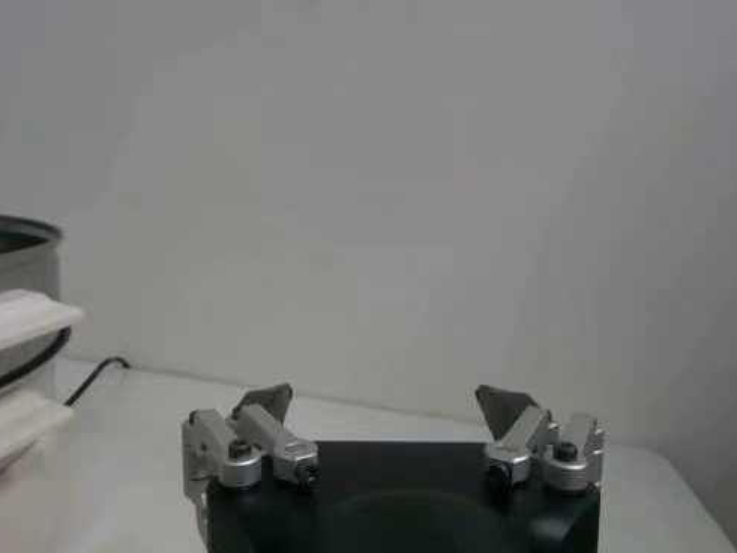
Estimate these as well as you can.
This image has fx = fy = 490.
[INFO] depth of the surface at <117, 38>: 57.6 cm.
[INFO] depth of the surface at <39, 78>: 60.6 cm.
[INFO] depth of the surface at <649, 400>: 53.7 cm.
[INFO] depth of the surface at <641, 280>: 51.4 cm.
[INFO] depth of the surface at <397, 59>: 51.7 cm.
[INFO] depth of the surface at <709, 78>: 46.7 cm.
